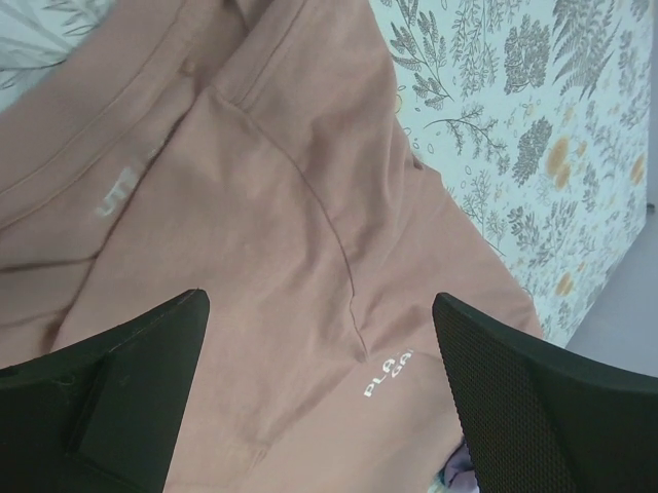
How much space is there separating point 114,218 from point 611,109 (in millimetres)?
505

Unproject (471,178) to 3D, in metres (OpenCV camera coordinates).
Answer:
(0.118, -0.056, 0.315)

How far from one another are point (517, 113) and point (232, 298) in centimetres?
26.6

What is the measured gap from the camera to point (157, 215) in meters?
0.173

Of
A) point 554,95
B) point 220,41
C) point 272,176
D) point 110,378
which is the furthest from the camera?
point 554,95

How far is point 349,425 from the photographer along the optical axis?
35.5 cm

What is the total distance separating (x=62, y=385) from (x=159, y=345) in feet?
0.131

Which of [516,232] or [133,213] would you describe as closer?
[133,213]

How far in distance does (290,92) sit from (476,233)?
0.230 metres

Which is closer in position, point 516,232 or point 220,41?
point 220,41

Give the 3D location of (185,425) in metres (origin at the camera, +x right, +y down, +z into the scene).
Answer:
(-0.079, 0.102, 0.233)

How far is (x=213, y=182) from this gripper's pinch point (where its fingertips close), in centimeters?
7.6

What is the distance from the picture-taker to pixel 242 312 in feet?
0.738

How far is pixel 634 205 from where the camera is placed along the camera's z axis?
665mm

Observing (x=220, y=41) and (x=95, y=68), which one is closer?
(x=95, y=68)

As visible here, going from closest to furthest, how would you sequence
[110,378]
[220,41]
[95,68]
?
[110,378]
[95,68]
[220,41]

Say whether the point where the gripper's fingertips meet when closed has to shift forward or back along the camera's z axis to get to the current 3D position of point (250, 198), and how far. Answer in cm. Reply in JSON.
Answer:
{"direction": "forward", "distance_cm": 4.9}

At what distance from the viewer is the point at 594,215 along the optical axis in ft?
1.798

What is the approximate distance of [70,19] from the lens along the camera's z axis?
0.129 meters

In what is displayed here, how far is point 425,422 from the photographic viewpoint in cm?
46.7

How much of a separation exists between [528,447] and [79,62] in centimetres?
17.0

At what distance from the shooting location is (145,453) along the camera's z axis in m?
0.099

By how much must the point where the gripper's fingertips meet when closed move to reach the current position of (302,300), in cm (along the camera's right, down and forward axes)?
(-1.0, 1.3, 10.2)

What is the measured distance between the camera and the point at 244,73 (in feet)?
0.561

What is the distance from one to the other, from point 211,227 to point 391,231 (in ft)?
0.407

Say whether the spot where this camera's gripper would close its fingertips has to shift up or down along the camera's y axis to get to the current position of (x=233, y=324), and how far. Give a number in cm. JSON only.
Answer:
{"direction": "down", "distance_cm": 2.3}

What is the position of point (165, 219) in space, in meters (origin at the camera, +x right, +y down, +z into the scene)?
(-0.068, -0.014, 0.176)
